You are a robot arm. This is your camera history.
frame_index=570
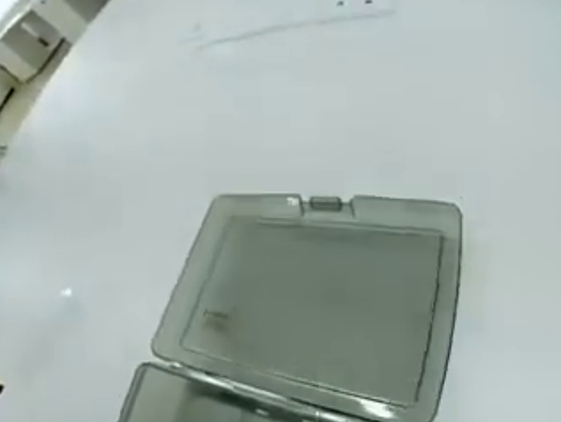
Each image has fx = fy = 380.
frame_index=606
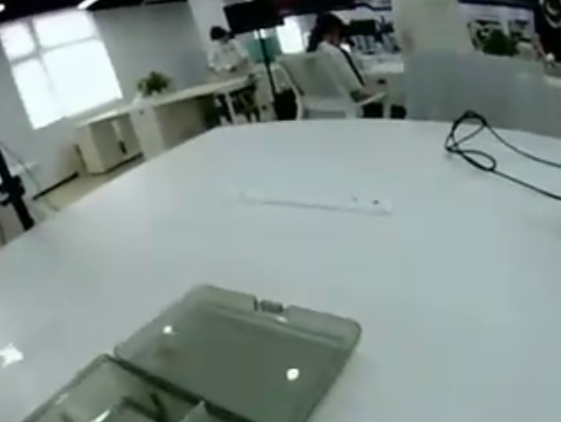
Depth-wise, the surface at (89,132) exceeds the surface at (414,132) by 3394 mm.
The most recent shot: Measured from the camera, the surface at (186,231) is 545 mm away.
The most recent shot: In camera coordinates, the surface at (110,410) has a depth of 243 mm.
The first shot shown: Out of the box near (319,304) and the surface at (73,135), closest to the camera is the box near (319,304).
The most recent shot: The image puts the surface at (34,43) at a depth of 4035 mm.
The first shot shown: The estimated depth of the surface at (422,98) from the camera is 277 mm.
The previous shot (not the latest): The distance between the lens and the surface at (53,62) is 3574 mm.
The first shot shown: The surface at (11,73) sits 3696 mm from the camera.
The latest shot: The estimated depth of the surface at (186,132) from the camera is 4050 mm.
